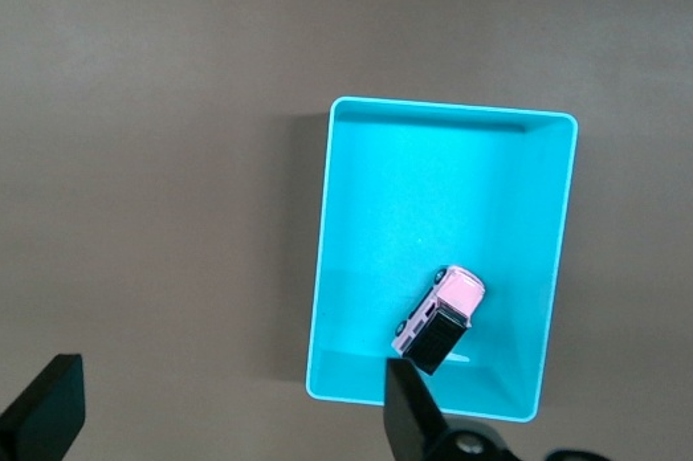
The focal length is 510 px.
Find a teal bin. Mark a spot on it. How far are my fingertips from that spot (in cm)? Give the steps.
Where the fingertips would meet: pixel (240, 369), depth ~ 16.4 cm
Teal bin: pixel (433, 186), depth ~ 60.2 cm
Ahead = object depth - fingertip depth = 60.2 - 16.4 = 43.8 cm
Right of the fingertips ~ 19.9 cm
Down from the fingertips ~ -5.5 cm
Total distance = sqrt(ahead**2 + right**2 + down**2) = sqrt(43.8**2 + 19.9**2 + (-5.5)**2) = 48.4 cm
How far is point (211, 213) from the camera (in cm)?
63.2
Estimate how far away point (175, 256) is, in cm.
64.1
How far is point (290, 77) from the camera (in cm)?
60.9
